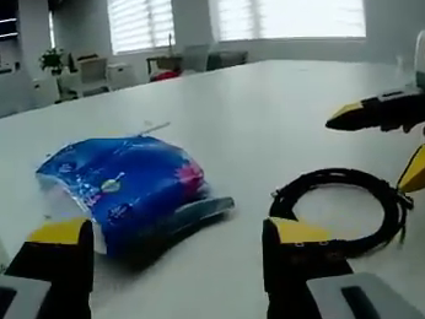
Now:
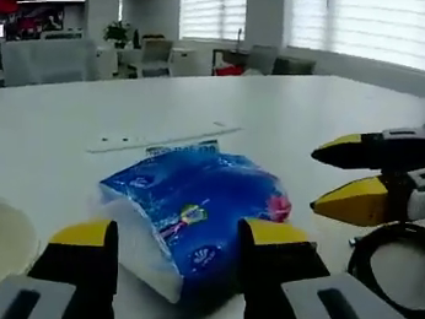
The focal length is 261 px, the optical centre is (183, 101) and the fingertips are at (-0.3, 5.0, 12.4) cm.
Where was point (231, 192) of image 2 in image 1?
[142, 166]
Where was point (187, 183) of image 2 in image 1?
[104, 163]
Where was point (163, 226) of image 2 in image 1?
[86, 198]
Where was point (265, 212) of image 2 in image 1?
[177, 179]
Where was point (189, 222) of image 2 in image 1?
[108, 192]
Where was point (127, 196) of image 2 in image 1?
[56, 179]
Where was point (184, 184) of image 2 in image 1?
[102, 164]
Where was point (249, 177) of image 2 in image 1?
[157, 152]
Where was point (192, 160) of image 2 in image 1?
[105, 145]
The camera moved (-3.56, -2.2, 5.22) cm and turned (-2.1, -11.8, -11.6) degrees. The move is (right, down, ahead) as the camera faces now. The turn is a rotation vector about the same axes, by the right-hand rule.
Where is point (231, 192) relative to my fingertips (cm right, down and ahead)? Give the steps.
Match in image 1: (142, 166)
Lens distortion: too large to triangulate
Depth ≈ 18.7 cm
Right of the camera ≈ 3.6 cm
Down from the camera ≈ 6.8 cm
Offset = (right, down, depth) − fingertips = (3.6, 6.8, 18.7) − (-0.3, 5.0, 12.4) = (3.9, 1.8, 6.3) cm
Between the fingers? no
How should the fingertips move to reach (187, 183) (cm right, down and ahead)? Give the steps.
Match in image 1: (104, 163)
Lens distortion: small
With the camera's turn undone = (104, 163) rotated by (2.1, 11.8, 11.6) degrees = (151, 140)
Disparity in y = 140 − 183 = -43 px
Pixels from centre = 140 − 101 = 39 px
Depth = (focal length × move down − pixels from centre × move ahead) / disparity = (261 × (-2.2) − 39 × 5.22) / (-43) = (-574.2 − 203.58) / (-43) = -777.78 / (-43) = 18.1 cm
Right of the camera ≈ 0.3 cm
Down from the camera ≈ 5.9 cm
Offset = (right, down, depth) − fingertips = (0.3, 5.9, 18.1) − (-0.3, 5.0, 12.4) = (0.6, 0.9, 5.7) cm
Between the fingers? no
